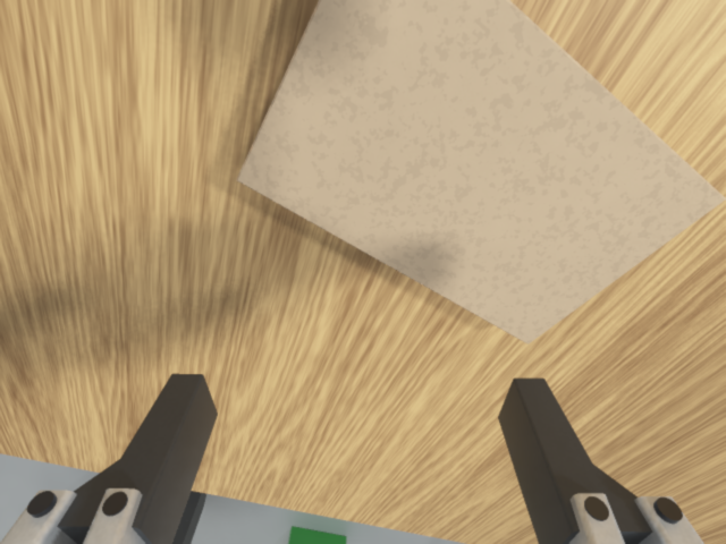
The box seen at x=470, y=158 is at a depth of 16.1 cm.
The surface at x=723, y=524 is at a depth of 41.3 cm.
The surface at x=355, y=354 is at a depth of 27.5 cm.
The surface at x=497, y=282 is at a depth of 20.0 cm.
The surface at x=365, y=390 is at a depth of 30.0 cm.
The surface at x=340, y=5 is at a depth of 13.2 cm.
